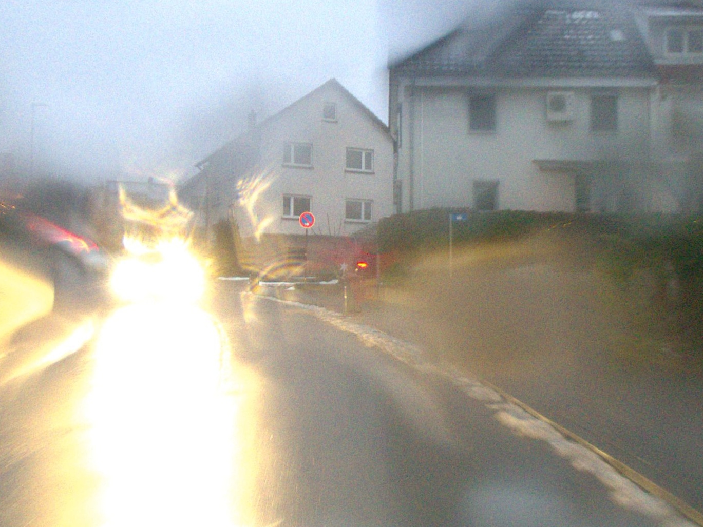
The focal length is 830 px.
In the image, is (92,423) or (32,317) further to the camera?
(32,317)

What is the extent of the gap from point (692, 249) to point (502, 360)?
306 centimetres

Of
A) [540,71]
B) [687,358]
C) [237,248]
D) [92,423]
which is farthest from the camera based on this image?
[237,248]

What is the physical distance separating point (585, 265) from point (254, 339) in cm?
990

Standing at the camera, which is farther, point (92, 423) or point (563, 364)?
point (563, 364)

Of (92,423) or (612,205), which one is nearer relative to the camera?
(92,423)

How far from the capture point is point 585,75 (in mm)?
25914

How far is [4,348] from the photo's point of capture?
13440 millimetres

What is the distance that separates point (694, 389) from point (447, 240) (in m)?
12.7

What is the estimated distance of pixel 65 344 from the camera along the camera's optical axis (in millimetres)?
14607

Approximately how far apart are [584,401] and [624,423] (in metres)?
1.04

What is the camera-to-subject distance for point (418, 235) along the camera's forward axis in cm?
2193

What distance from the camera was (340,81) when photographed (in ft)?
164

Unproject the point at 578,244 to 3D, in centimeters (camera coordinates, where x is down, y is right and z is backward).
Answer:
(-47, 578, -2103)

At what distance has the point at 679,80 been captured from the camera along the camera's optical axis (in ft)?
84.7

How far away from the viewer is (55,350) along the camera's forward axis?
13.5m

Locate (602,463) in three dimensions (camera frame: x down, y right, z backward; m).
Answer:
(1.44, 1.89, -6.27)

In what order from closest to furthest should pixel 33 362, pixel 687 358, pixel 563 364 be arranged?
pixel 687 358 → pixel 563 364 → pixel 33 362

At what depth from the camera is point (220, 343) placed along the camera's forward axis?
14573 mm

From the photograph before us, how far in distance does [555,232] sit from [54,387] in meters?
14.3

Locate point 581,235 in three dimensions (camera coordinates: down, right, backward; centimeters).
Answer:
(-68, 585, -2105)

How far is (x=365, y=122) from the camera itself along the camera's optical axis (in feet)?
168

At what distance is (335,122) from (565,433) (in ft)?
145
